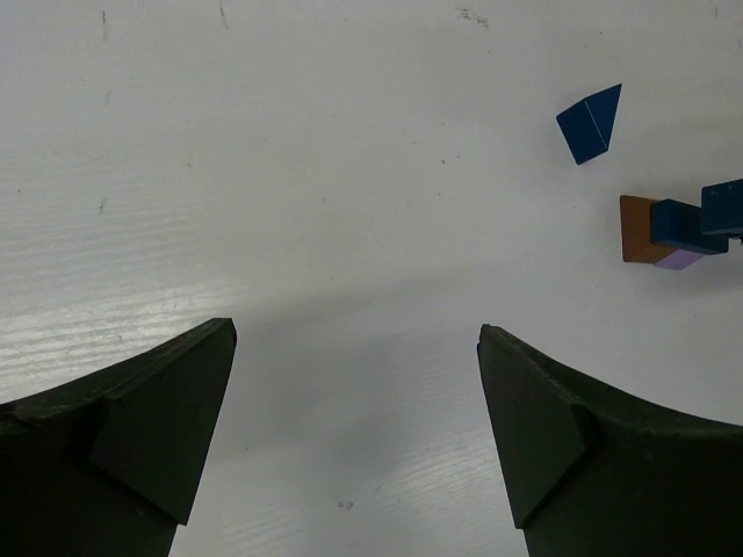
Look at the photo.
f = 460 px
remaining stroke from fingertips to the dark blue block at 723,197 (mm): 142
fingertip distance (the lavender block at 679,260) (mm): 316
depth to the brown-orange block at 639,250 (mm): 335
